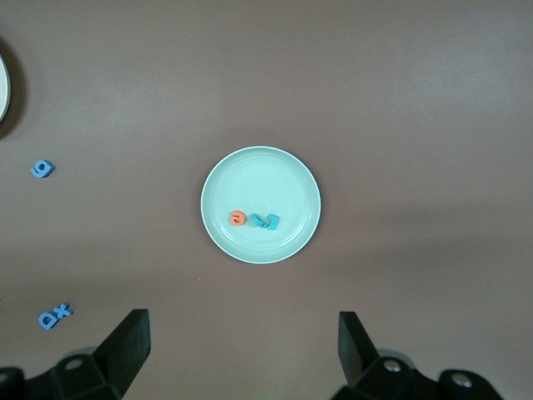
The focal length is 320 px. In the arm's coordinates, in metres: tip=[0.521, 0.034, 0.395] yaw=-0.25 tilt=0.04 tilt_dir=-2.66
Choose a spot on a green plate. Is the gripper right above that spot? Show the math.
Green plate: pixel (261, 181)
Going straight down, the gripper lands at: (266, 203)
Gap right in the picture: about -0.008 m
Gap up in the picture: about 0.038 m
Picture right, in the arm's axes = (cos(yaw), sin(yaw)) = (cos(-0.25), sin(-0.25)) = (0.969, -0.247)
Picture up, in the arm's axes = (-sin(yaw), cos(yaw)) = (0.247, 0.969)
Move = gap right * picture right + gap up * picture up = -0.008 * (0.969, -0.247) + 0.038 * (0.247, 0.969) = (0.002, 0.039) m
New position = tip + move = (0.521, 0.034) + (0.002, 0.039) = (0.523, 0.073) m
Distance to move = sqrt(0.002^2 + 0.039^2) = 0.039 m
Lined up (within 0.02 m)? 0.039 >= 0.02, so no
